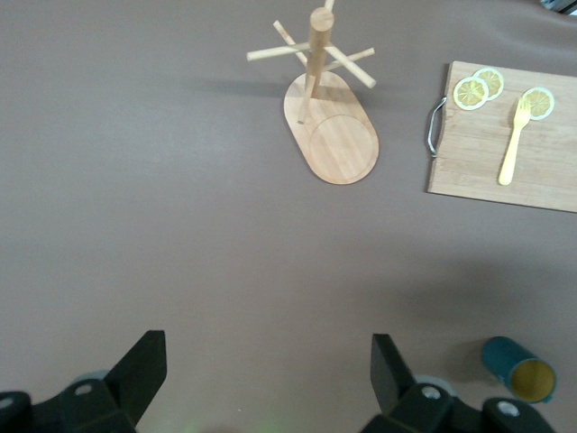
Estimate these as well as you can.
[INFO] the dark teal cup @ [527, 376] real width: 7 centimeters.
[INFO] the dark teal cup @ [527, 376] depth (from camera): 64 centimeters.
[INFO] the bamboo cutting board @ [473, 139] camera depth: 64 centimeters.
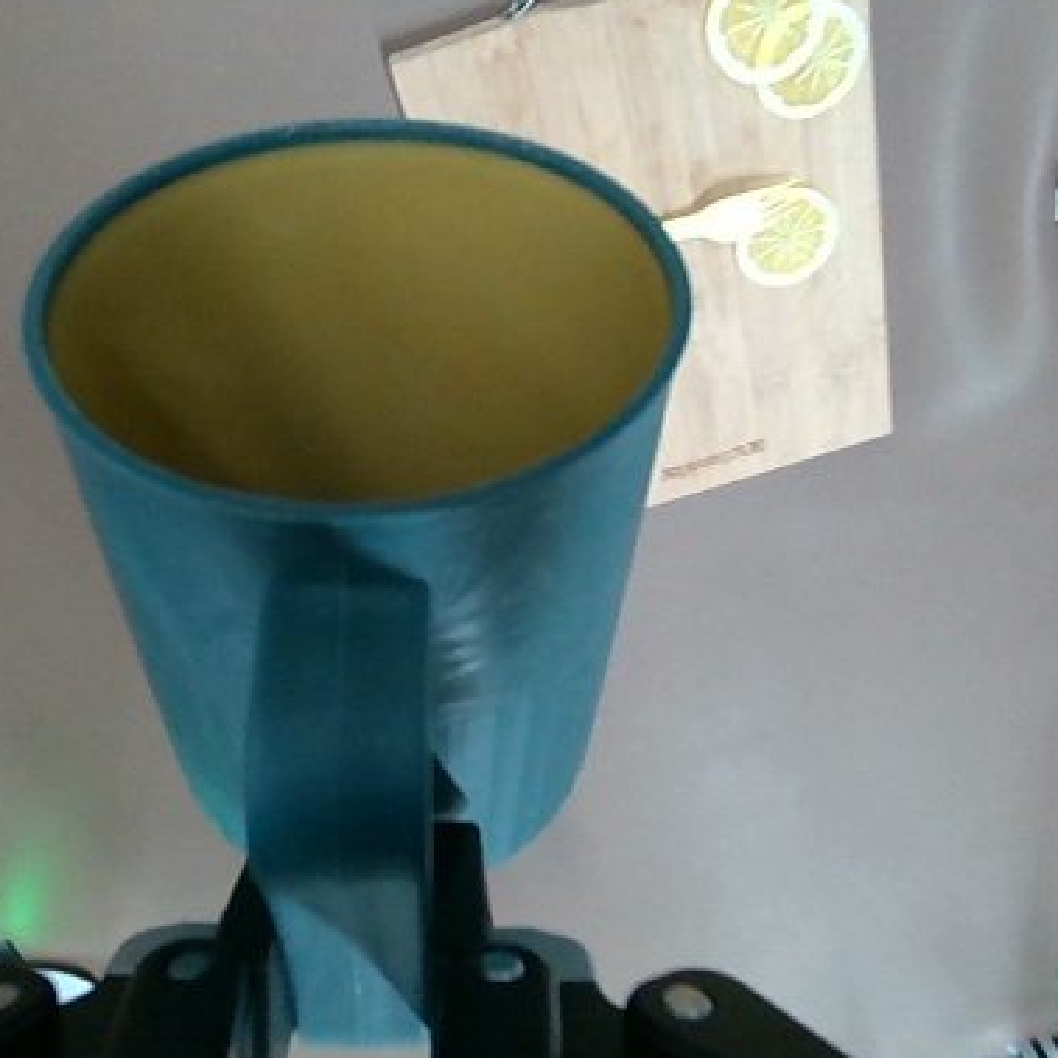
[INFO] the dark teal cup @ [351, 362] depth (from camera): 18 centimeters.
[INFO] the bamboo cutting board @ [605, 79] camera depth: 55 centimeters.
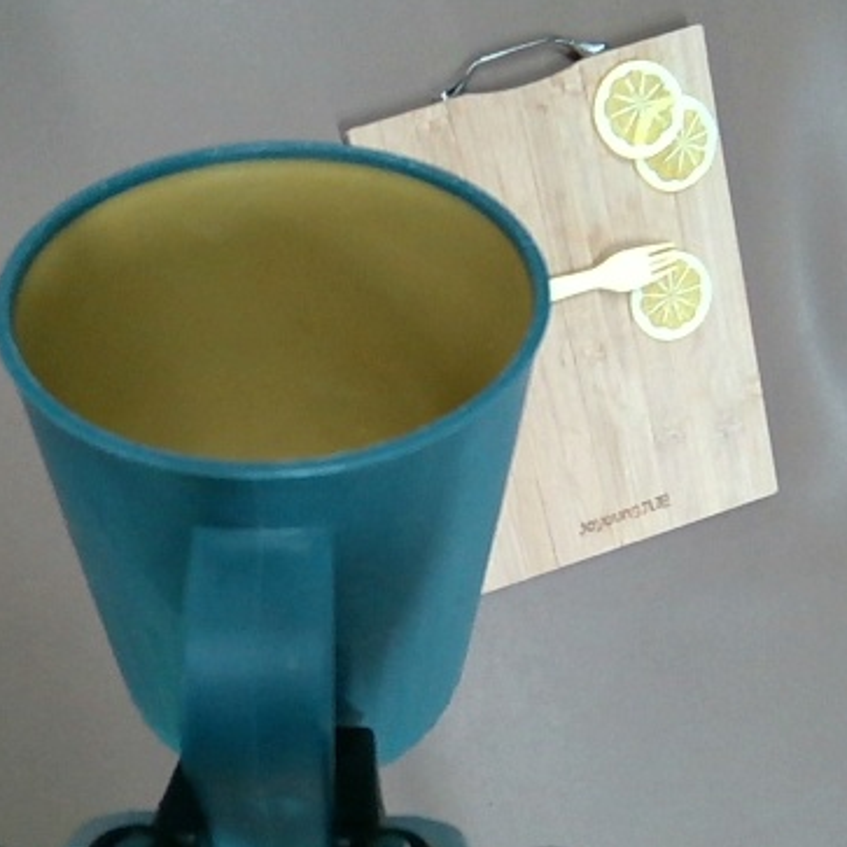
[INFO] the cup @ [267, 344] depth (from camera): 18 centimeters.
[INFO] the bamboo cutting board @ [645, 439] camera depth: 64 centimeters.
